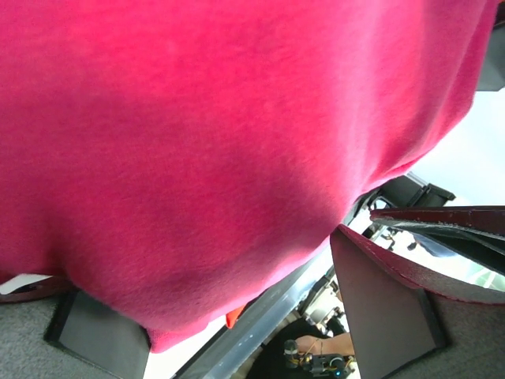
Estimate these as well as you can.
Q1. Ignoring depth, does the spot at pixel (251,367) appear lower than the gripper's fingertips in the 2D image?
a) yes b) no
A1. a)

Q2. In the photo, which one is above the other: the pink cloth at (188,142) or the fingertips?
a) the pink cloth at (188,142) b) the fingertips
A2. a)

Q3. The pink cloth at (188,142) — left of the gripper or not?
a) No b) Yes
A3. b)

